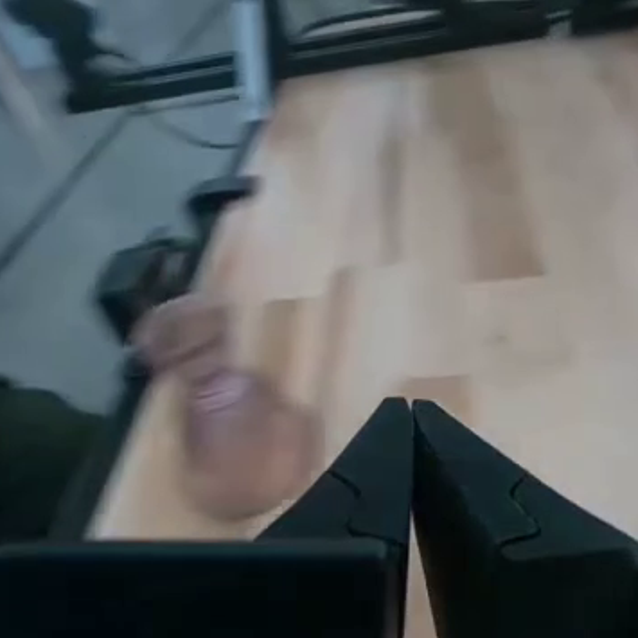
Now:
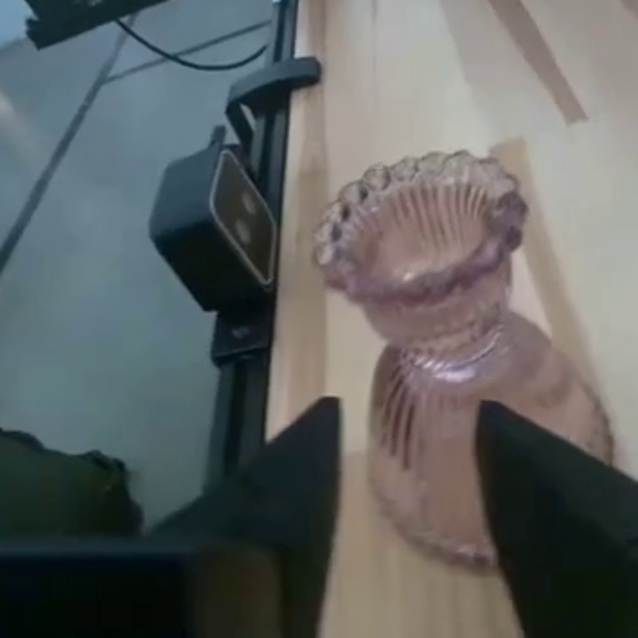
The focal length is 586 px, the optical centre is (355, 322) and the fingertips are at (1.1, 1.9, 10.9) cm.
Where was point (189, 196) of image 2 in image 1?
[123, 279]
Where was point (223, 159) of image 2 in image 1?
[148, 256]
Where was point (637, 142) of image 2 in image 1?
[416, 285]
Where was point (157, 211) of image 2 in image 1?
[101, 283]
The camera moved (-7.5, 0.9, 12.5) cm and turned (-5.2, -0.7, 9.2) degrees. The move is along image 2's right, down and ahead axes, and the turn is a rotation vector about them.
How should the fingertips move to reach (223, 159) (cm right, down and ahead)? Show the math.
Same point in image 1: (148, 256)
Lens distortion: small
Without the rotation = (148, 256) rotated by (5.2, 0.7, -9.2) degrees = (141, 236)
Disparity in x = 141 - 223 = -82 px
Pixels from centre = 141 - 355 = -214 px
Depth = (focal length × move right - pixels from centre × move ahead) / disparity = (586 × (-7.5) - (-214) × 12.5) / (-82) = (-4395 - (-2675)) / (-82) = -1720 / (-82) = 21.0 cm
Right of the camera = (x - centre x) × depth / focal length = (223 - 355) × 21.0 / 586 = -4.7 cm
Down from the camera = (y - centre y) × depth / focal length = (159 - 322) × 21.0 / 586 = -5.8 cm
Offset = (right, down, depth) - fingertips = (-4.7, -5.8, 21.0) - (1.1, 1.9, 10.9) = (-5.8, -7.7, 10.1) cm
Is that point where the fingertips would close? no
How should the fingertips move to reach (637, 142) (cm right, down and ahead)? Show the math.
Same point in image 1: (416, 285)
Lens distortion: small
Without the rotation = (416, 285) rotated by (5.2, 0.7, -9.2) degrees = (413, 221)
Disparity in x = 413 - 637 = -224 px
Pixels from centre = 413 - 355 = 58 px
Depth = (focal length × move right - pixels from centre × move ahead) / disparity = (586 × (-7.5) - 58 × 12.5) / (-224) = (-4395 - 725) / (-224) = -5120 / (-224) = 22.9 cm
Right of the camera = (x - centre x) × depth / focal length = (637 - 355) × 22.9 / 586 = 11.0 cm
Down from the camera = (y - centre y) × depth / focal length = (142 - 322) × 22.9 / 586 = -7.0 cm
Offset = (right, down, depth) - fingertips = (11.0, -7.0, 22.9) - (1.1, 1.9, 10.9) = (9.9, -8.9, 12.0) cm
Is that point where the fingertips would close? no
